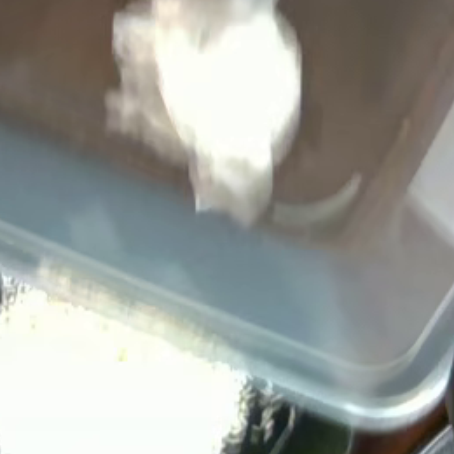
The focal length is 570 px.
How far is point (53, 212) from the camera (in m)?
0.191
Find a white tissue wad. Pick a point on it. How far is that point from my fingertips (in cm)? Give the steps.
Where the fingertips would meet: at (207, 374), depth ≈ 9.5 cm
White tissue wad: at (205, 100), depth ≈ 21.9 cm
Ahead = object depth - fingertip depth = 21.9 - 9.5 = 12.4 cm
Right of the fingertips ≈ -0.2 cm
Down from the fingertips ≈ -6.2 cm
Straight-line distance = √(ahead² + right² + down²) = √(12.4² + (-0.2)² + (-6.2)²) = 13.9 cm
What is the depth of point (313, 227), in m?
0.246
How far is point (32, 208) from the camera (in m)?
0.189
